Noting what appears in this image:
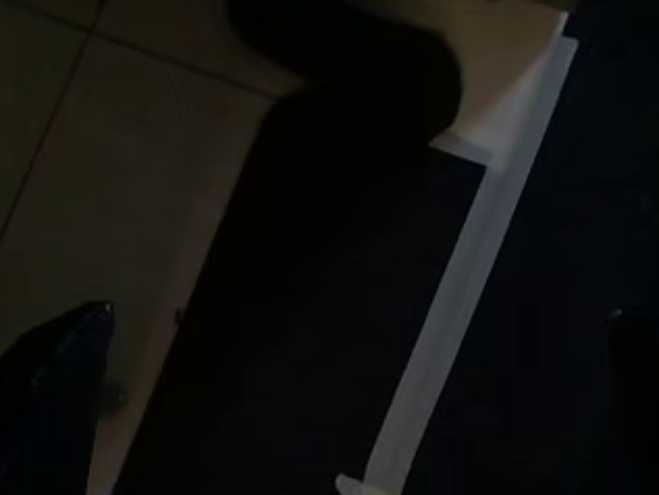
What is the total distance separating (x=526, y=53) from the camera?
0.690 meters

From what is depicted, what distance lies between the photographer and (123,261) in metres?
0.698

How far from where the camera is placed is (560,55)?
2.259 feet

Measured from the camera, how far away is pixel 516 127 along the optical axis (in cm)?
68.4

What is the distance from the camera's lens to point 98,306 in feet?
0.357

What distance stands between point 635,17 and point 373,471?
0.419 meters

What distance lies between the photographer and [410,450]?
66.4 centimetres

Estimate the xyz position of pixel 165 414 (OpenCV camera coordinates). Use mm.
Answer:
(-131, 133, 682)

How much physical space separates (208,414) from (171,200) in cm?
17.6

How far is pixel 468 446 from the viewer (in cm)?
66.1

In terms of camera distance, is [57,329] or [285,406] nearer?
[57,329]

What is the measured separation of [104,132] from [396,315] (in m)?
0.288

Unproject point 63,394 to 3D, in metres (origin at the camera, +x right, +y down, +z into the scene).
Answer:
(-0.029, 0.016, 0.092)

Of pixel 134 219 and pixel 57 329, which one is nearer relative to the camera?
pixel 57 329

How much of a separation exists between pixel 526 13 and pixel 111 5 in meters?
0.354

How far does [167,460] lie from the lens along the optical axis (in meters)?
0.678

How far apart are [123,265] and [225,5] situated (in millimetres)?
231

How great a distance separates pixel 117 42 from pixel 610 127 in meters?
0.416

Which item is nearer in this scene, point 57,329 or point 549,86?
point 57,329

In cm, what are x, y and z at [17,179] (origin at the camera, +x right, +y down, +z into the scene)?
(-26.6, -5.8, 71.6)

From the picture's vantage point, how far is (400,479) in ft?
2.173
